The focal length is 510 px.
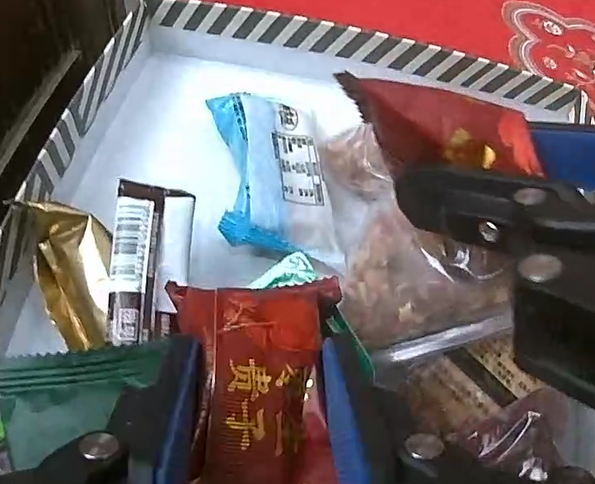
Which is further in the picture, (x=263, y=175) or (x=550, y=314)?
(x=263, y=175)

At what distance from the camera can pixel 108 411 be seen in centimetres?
12.0

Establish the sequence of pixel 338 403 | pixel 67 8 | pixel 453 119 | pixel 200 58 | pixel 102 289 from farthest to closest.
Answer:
1. pixel 67 8
2. pixel 200 58
3. pixel 102 289
4. pixel 453 119
5. pixel 338 403

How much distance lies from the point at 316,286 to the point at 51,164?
11.1cm

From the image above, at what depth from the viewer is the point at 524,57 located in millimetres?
284

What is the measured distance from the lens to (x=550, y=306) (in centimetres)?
6.5

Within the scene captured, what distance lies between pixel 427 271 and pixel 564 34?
0.272m

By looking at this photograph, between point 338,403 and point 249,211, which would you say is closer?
point 338,403

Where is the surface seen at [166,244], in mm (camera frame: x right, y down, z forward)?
(-40, 1, 151)

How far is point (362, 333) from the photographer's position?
0.159 meters

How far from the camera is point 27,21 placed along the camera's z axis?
441 mm

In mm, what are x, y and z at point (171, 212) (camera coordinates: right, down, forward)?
(-40, -9, 156)

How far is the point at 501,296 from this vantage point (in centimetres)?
14.8

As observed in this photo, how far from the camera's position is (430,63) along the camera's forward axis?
0.221 m

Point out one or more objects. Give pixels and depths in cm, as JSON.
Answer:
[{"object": "striped box", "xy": [349, 45], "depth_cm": 22.2}]

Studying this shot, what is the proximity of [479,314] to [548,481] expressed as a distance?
84 millimetres

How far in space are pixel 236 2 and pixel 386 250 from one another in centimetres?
20.0

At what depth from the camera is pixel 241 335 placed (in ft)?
0.403
